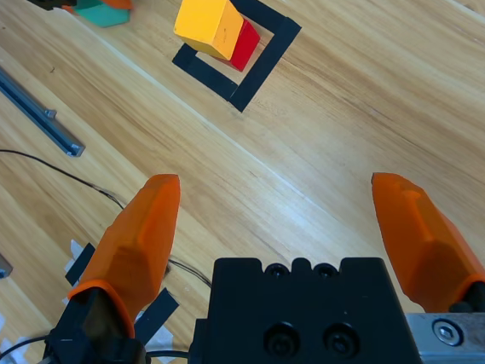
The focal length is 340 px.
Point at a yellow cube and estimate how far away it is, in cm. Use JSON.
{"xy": [208, 24], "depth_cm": 26.5}
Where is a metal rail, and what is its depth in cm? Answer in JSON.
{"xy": [33, 108], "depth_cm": 39.9}
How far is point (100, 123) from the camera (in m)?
0.389
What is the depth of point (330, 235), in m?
0.314
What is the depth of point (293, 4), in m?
0.329
